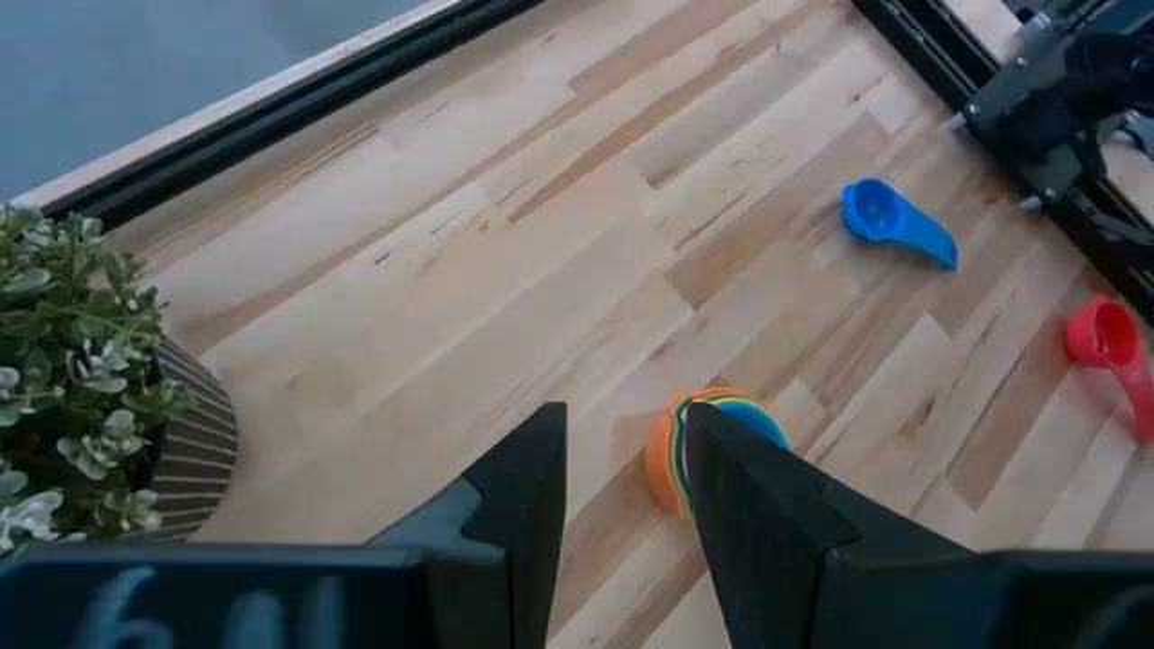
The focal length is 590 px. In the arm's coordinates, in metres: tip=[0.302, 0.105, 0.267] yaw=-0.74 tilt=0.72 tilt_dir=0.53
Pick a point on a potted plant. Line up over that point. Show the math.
Potted plant: at (82, 388)
Spot straight below the gripper: (485, 502)
Error right in the image ≈ -0.143 m
Error up in the image ≈ 0.023 m
Image right, in the arm's axes = (cos(yaw), sin(yaw)) = (cos(-0.74), sin(-0.74)) = (0.738, -0.674)
Image up, in the arm's axes = (-sin(yaw), cos(yaw)) = (0.674, 0.738)
Move = error right × image right + error up × image up = -0.143 × (0.738, -0.674) + 0.023 × (0.674, 0.738) = (-0.090, 0.113) m
Goal = tip + move = (0.302, 0.105) + (-0.090, 0.113) = (0.212, 0.218) m
Length of the move = √((-0.090)² + 0.113²) = 0.144 m
Already lined up (within 0.02 m)? 0.144 ≥ 0.02, so no
